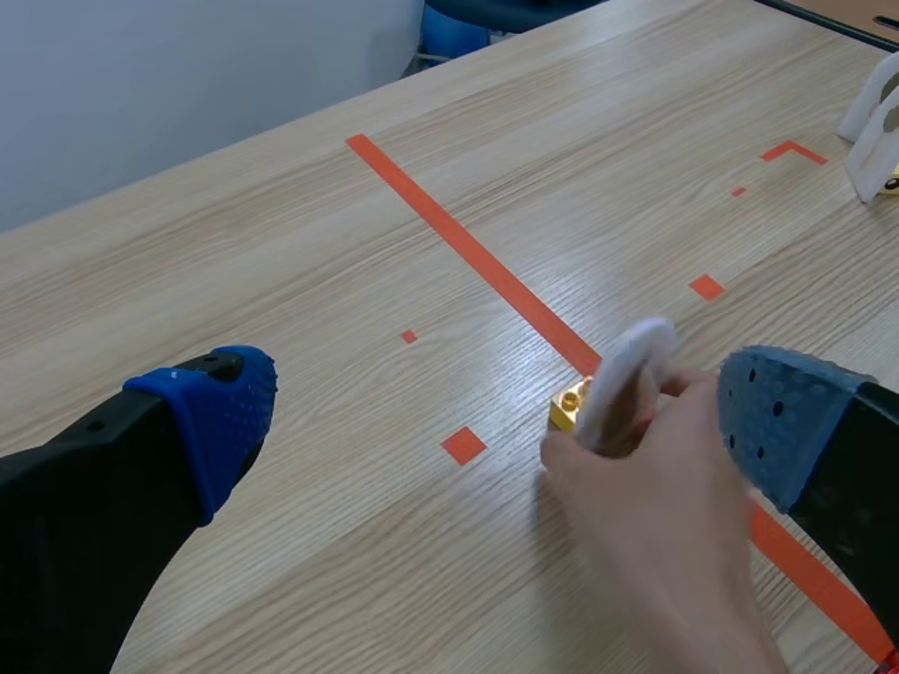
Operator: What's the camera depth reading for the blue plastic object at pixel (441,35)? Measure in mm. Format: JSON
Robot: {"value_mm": 1706}
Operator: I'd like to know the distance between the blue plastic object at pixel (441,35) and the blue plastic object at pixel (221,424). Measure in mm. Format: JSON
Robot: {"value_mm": 1889}
